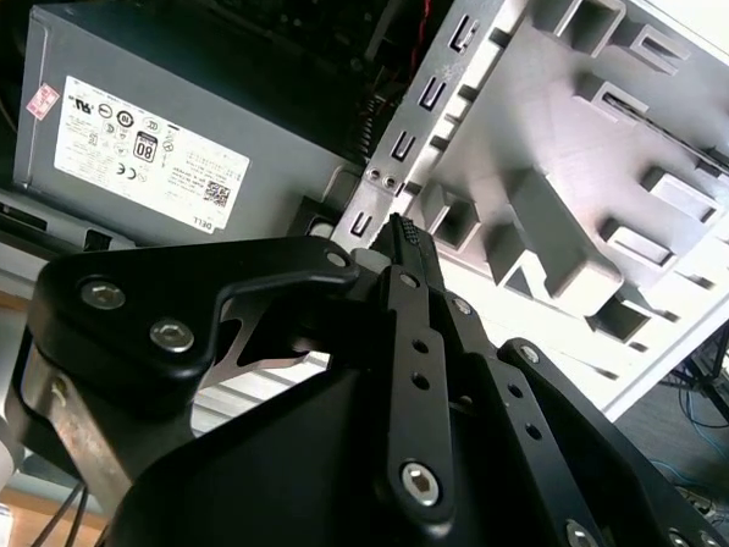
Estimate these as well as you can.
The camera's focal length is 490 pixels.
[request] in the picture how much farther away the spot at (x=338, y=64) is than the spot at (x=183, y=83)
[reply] ~12.7 cm.
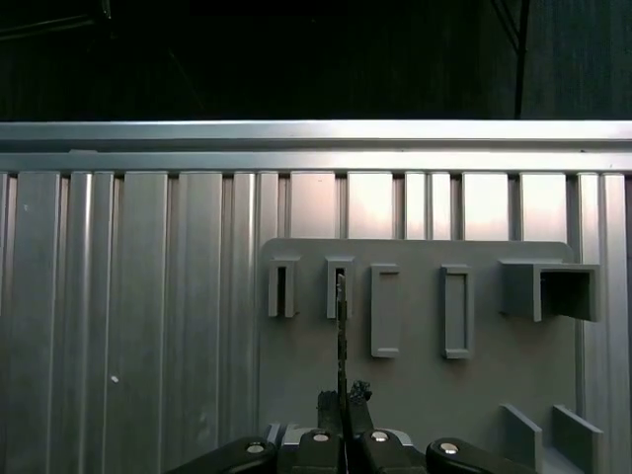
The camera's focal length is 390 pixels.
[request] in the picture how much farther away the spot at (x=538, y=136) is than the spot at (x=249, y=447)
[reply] ~17.4 cm.
